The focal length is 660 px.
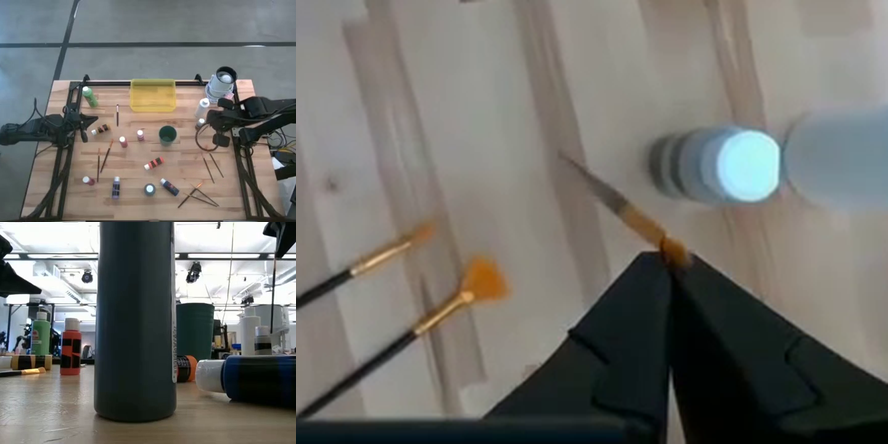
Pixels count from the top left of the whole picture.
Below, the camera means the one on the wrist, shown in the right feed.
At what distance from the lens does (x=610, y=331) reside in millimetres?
77

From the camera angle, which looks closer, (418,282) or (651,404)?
(651,404)

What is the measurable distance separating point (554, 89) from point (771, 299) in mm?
161

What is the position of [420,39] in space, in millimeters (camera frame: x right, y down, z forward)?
(-82, -88, 316)

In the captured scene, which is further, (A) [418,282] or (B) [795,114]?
(B) [795,114]

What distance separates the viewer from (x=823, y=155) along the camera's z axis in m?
0.314

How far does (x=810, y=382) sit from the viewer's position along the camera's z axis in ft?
0.210

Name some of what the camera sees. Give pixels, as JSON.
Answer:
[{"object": "paintbrush", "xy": [619, 209]}]

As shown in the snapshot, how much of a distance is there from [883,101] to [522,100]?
0.200 m

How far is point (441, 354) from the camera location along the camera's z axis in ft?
1.088

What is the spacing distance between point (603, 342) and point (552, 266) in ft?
0.863

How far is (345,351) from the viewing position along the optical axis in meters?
0.324

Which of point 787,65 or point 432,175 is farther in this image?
point 787,65

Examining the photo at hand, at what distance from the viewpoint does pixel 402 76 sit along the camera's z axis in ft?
1.038

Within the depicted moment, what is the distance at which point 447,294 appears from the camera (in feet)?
1.081

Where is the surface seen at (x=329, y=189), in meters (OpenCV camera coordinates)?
(-0.124, -0.016, 0.316)

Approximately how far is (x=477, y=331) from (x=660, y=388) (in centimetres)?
27.8

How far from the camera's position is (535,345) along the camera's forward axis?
1.111 ft
